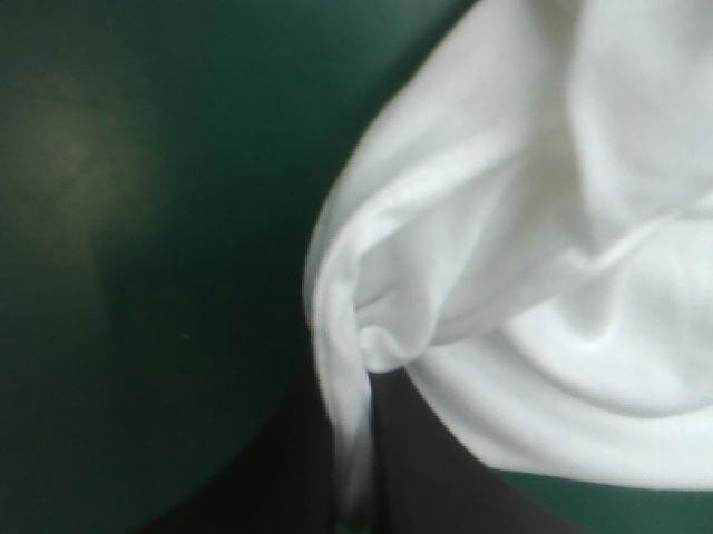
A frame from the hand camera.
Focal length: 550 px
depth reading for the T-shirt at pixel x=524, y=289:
12.5 centimeters.
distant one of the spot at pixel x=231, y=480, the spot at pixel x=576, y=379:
The spot at pixel x=576, y=379.
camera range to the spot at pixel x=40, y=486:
14.0 centimeters.
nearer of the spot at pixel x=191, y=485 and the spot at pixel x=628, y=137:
The spot at pixel x=628, y=137.
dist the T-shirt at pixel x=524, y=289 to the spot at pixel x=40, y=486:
12.9 centimeters.
